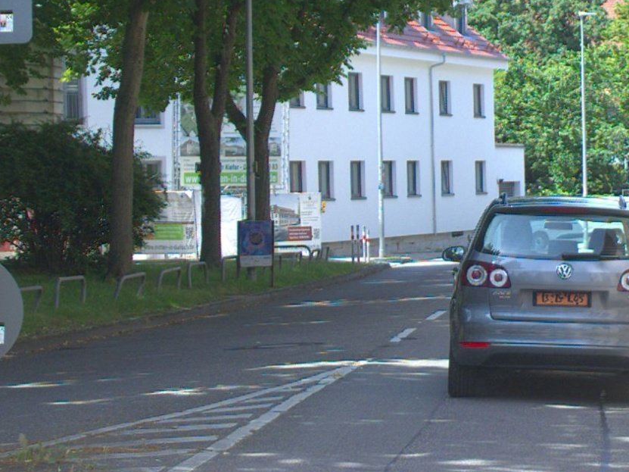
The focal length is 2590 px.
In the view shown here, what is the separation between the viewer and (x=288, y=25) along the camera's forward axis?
56718 millimetres

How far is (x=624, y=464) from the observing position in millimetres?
15632

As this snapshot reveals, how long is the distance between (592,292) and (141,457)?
15.7ft

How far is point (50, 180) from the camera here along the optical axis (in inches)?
1802

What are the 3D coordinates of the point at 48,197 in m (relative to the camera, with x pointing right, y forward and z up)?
(-4.72, 46.16, 0.69)

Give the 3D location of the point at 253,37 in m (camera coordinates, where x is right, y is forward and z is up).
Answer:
(-1.28, 54.28, 4.13)

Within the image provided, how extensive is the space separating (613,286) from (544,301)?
1.72ft

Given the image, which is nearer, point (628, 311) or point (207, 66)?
point (628, 311)

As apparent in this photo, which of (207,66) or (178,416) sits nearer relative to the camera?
(178,416)

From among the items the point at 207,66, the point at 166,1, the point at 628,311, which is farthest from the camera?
the point at 207,66

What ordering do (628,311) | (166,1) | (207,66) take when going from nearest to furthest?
(628,311)
(166,1)
(207,66)

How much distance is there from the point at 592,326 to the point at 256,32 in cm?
3571

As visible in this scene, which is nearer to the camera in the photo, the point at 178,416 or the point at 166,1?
the point at 178,416

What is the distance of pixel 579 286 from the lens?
19044mm

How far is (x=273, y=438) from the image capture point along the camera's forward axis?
55.1ft

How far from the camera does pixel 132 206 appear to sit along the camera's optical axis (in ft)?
151

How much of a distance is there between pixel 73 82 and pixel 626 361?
156 feet

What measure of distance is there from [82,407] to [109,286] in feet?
72.3

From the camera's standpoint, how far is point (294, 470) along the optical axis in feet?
48.4

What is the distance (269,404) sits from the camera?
1965 centimetres

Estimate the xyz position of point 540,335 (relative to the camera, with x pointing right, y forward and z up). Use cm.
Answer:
(166, 1902, -72)

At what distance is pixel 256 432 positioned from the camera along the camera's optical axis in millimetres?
16955

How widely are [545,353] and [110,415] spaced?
10.6 feet
